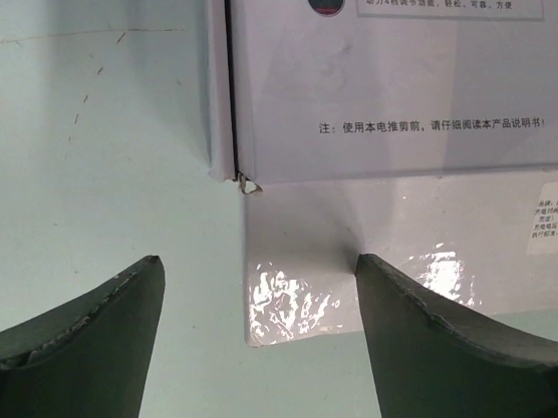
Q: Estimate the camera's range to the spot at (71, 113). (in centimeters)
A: Around 21.3 cm
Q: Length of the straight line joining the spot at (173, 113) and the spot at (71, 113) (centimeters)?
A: Around 5.0 cm
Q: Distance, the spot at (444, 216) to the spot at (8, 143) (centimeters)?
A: Around 20.3 cm
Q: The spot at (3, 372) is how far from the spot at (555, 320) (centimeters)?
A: Around 34.6 cm
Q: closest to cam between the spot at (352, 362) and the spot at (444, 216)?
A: The spot at (444, 216)
